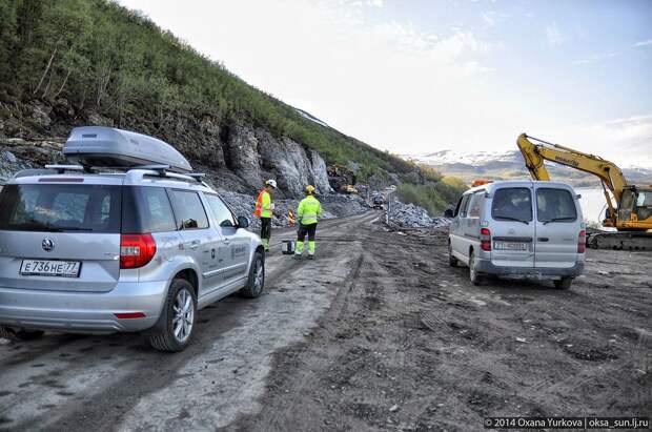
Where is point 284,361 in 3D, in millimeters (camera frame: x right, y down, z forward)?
(-416, 1452, 4484)

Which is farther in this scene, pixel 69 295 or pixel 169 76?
pixel 169 76

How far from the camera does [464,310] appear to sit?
6.90 m

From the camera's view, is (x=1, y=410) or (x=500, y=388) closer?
(x=1, y=410)

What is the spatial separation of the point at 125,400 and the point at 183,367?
30.4 inches

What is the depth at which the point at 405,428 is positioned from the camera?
319 cm

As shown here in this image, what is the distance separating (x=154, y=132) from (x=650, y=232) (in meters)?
24.4

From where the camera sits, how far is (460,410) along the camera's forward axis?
11.4ft

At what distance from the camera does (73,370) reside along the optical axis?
4109 millimetres

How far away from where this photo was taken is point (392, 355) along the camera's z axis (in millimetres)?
4707

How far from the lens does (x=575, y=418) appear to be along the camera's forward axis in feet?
11.2

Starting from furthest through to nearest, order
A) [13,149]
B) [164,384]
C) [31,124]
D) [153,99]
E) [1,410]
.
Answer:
[153,99] > [31,124] > [13,149] > [164,384] > [1,410]

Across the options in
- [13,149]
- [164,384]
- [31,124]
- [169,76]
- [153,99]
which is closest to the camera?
[164,384]

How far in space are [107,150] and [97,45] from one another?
22.1 meters

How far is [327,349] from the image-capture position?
4.84 m

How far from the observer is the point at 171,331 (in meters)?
4.50

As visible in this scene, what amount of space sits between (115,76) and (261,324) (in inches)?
870

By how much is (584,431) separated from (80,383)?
158 inches

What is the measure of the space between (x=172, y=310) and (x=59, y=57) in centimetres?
1991

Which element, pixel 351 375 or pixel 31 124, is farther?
pixel 31 124

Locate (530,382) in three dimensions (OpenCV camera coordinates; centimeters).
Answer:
(187, 152, 410)

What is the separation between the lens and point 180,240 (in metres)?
4.78

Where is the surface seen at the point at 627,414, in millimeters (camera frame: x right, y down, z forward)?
(2336, 1541, 3475)
